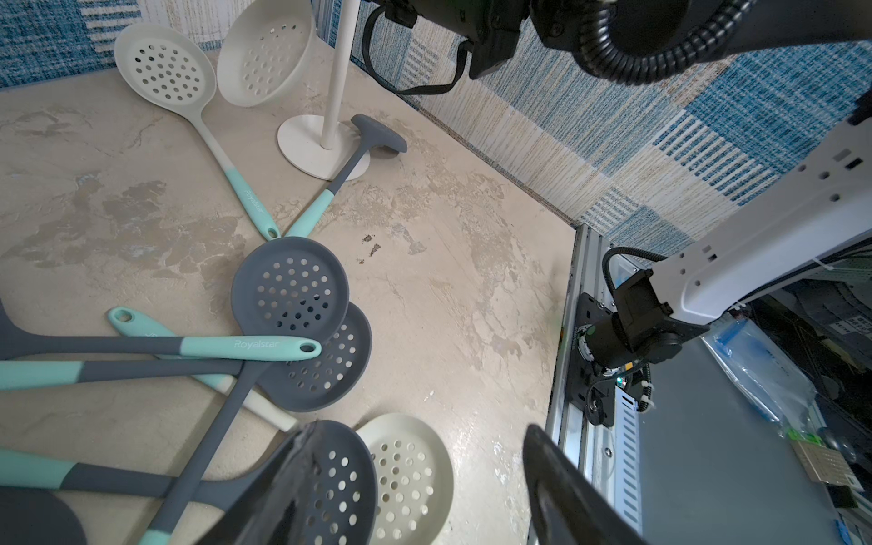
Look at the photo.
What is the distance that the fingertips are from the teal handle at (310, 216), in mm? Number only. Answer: 332
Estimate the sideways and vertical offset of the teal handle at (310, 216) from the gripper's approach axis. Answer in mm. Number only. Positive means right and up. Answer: [-137, -34]
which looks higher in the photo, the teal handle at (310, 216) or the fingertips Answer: the teal handle at (310, 216)
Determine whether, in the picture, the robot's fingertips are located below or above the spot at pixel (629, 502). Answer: above
